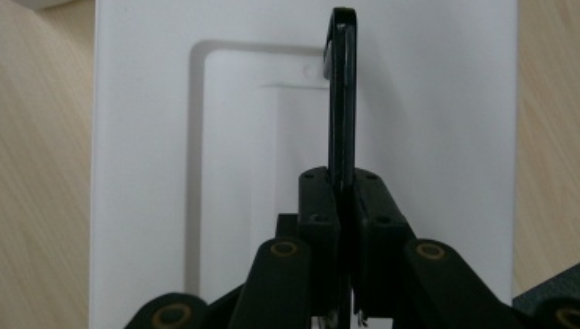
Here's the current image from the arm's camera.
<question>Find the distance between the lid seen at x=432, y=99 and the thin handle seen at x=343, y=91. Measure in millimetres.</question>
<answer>Somewhere around 67 mm.</answer>
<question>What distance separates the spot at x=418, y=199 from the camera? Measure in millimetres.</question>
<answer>Roughly 138 mm from the viewpoint.</answer>
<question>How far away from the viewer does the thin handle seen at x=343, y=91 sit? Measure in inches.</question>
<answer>3.4 in or so.</answer>
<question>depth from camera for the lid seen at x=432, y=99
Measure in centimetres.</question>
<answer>13.6 cm or so.</answer>
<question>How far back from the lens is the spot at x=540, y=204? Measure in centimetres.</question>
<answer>Its depth is about 24.9 cm.</answer>
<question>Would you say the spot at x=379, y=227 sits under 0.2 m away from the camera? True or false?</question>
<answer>True</answer>
